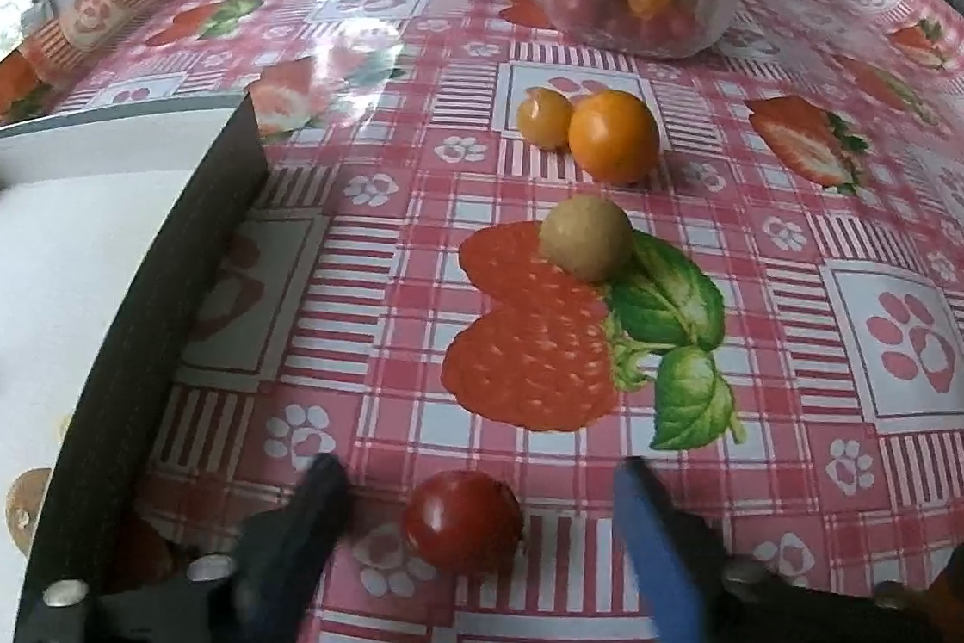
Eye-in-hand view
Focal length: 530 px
Prompt: If a torch held at the camera lights two identical objects, which ends up lit more strongly, the small red tomato near <463, 522> or the orange near <615, 141>?
Response: the small red tomato

Prompt: If the small red tomato near <463, 522> were packed so it is in the same image column as the orange near <615, 141>, would that mean pushing it right?
Response: yes

Prompt: Which sideways nudge to the orange near <615, 141> is the risky one with the small red tomato near <463, 522> nearby, right or left from the camera's view?
Response: left

